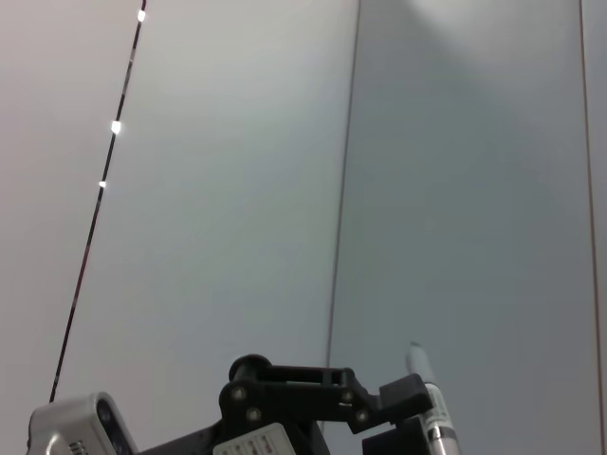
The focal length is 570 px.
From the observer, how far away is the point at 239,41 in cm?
93.1

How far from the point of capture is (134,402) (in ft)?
2.321

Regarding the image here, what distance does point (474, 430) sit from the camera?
0.584 meters

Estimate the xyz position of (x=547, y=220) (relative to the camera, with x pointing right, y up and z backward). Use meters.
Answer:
(0.236, 0.009, -0.575)

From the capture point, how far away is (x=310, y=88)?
3.161ft

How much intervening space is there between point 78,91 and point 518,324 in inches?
25.08

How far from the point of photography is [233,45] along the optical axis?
36.41 inches

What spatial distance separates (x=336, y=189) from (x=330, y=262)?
124 mm

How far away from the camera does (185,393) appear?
73.7cm

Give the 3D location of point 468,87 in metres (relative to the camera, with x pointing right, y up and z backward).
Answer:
(0.199, 0.178, -0.725)

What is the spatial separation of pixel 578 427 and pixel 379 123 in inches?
20.64

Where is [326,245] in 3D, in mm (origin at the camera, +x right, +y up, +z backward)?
(27, -24, -893)

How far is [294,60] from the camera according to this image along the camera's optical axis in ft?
3.171

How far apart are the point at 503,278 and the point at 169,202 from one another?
45.6 centimetres

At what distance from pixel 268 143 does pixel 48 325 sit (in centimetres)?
41.0

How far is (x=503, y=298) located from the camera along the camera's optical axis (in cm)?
59.7

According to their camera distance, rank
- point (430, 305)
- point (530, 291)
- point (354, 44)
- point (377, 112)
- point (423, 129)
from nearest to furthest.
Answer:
point (530, 291) → point (430, 305) → point (423, 129) → point (377, 112) → point (354, 44)

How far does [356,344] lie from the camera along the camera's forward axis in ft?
2.588

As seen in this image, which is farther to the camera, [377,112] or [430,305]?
[377,112]

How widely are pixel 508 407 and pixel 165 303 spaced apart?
1.439ft

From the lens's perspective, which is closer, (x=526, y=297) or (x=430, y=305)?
(x=526, y=297)

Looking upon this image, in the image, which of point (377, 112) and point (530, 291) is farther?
point (377, 112)

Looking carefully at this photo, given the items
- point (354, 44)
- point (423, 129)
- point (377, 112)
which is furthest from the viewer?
point (354, 44)
